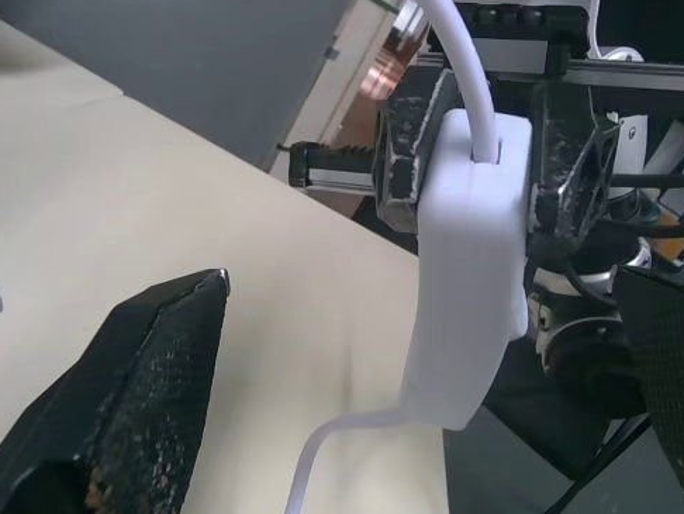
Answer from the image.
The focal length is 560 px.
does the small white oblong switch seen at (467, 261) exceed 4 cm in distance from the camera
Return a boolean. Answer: true
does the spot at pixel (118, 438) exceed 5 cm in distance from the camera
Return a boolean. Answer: true
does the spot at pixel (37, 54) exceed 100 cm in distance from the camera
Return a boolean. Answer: false
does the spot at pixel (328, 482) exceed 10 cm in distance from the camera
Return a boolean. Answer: true
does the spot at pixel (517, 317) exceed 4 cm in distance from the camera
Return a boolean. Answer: true
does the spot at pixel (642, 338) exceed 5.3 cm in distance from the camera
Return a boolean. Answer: true
